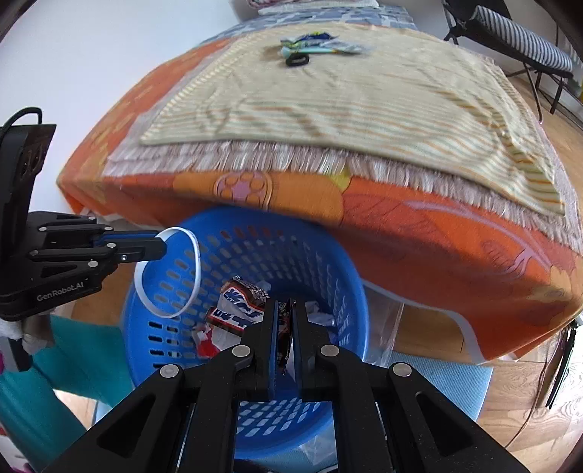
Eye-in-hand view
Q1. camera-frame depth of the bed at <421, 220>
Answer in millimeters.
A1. 139 mm

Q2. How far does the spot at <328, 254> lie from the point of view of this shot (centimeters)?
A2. 20.4 cm

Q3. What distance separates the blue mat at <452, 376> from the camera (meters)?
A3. 0.293 m

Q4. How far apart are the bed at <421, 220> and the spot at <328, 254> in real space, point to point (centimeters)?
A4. 8.9 cm

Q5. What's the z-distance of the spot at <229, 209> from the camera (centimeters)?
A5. 23.9 cm

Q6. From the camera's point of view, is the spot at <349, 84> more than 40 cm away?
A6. no

